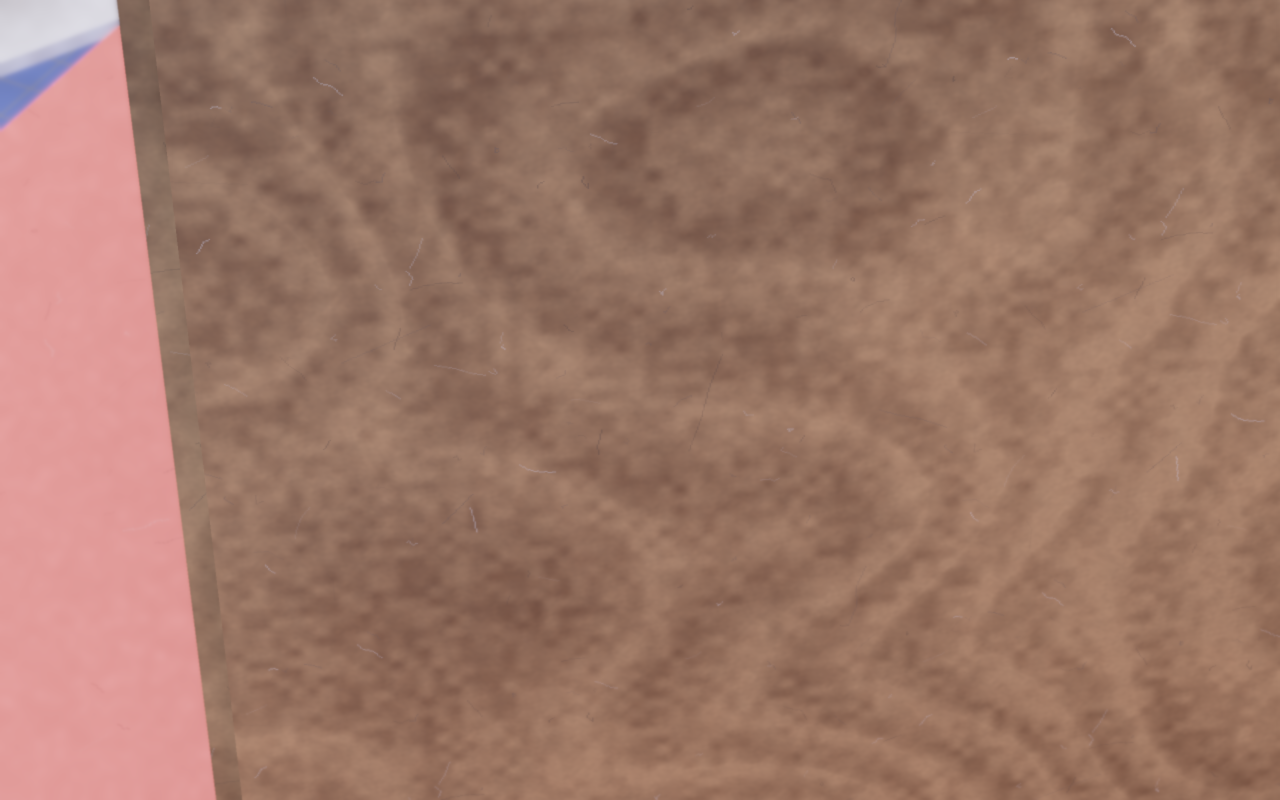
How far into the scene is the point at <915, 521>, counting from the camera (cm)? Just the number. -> 36.3
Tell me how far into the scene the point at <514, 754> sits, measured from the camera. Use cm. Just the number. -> 38.1
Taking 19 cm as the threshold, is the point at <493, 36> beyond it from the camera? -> Yes
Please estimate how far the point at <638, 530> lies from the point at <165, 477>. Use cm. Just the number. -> 20.2
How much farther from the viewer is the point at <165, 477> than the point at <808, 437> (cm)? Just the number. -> 19.2
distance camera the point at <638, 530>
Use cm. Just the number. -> 35.9
